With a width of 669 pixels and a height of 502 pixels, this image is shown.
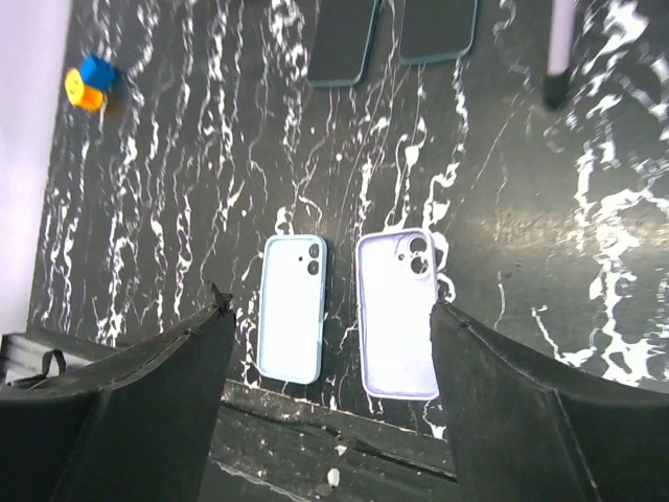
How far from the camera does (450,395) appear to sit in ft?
0.401

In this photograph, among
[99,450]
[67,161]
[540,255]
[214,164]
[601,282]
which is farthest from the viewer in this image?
[67,161]

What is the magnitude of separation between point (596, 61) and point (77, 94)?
0.701 meters

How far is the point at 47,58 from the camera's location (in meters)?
0.748

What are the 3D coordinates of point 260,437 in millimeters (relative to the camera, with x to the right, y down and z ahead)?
(-82, 201, 450)

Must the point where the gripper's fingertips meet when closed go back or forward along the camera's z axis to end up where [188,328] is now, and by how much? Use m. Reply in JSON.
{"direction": "back", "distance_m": 0.039}

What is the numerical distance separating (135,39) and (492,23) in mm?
544

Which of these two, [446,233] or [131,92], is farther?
[131,92]

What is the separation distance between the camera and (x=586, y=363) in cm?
30.7

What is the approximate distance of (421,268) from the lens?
0.374m

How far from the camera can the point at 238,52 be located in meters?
0.519

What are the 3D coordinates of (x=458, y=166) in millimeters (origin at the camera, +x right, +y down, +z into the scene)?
(111, -80, 368)

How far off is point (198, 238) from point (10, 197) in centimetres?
44.9

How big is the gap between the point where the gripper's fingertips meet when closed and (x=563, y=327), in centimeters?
24.8

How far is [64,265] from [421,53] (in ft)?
2.087

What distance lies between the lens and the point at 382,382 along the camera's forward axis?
382mm

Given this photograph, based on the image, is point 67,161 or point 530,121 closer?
point 530,121

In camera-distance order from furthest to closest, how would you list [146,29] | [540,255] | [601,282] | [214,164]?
[146,29]
[214,164]
[540,255]
[601,282]

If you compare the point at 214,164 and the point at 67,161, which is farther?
the point at 67,161

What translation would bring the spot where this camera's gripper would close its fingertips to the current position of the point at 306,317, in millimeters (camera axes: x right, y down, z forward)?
(-28, 45, 280)

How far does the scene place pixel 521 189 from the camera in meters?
0.341

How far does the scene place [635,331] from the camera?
0.965ft

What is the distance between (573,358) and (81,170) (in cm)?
73.8

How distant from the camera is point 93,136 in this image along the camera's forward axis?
665 mm

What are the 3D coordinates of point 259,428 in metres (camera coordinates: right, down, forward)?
(-0.083, 0.191, 0.452)

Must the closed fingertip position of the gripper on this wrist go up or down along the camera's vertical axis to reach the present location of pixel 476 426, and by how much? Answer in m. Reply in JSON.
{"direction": "down", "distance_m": 0.023}

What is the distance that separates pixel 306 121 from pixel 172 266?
259 millimetres
